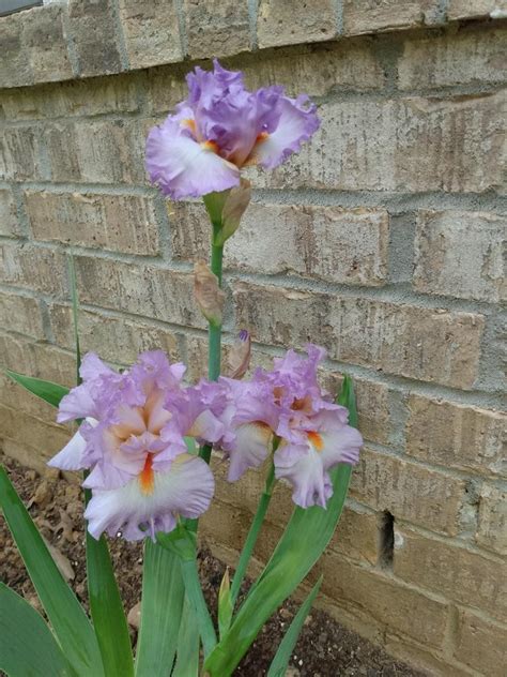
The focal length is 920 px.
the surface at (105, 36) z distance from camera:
32.2 inches
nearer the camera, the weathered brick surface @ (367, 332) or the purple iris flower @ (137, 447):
The purple iris flower
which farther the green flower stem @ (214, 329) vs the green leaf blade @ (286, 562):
The green leaf blade
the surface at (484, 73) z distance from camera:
25.3 inches
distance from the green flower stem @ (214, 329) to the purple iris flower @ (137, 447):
3.7 inches
